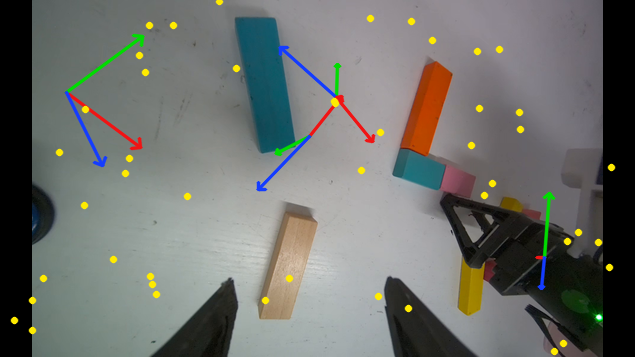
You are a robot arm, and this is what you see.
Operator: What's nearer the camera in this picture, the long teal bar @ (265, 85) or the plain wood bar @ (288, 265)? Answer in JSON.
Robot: {"value": "long teal bar"}
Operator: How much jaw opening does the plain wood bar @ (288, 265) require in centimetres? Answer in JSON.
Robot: {"value_cm": 3.2}
